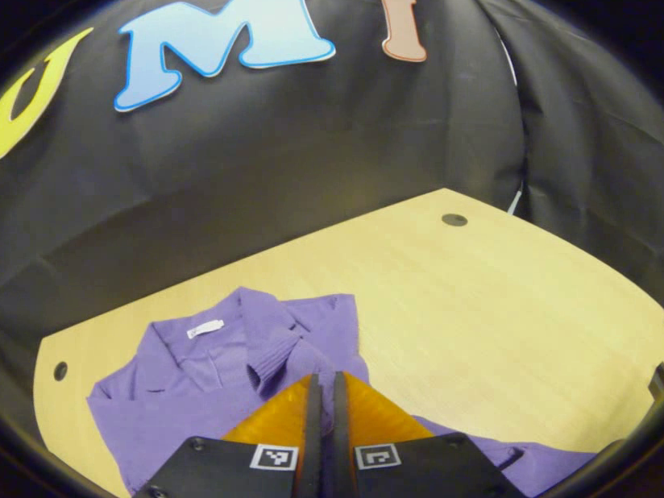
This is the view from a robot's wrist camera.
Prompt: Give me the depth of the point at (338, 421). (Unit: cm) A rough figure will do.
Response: 8 centimeters

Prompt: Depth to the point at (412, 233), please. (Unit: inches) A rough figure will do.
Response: 19 inches

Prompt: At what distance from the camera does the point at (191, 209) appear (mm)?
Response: 408 millimeters

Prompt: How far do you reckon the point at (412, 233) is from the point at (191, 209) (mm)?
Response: 423 millimeters

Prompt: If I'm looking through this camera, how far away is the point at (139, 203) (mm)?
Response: 354 millimeters

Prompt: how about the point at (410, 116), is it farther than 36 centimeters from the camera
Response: yes

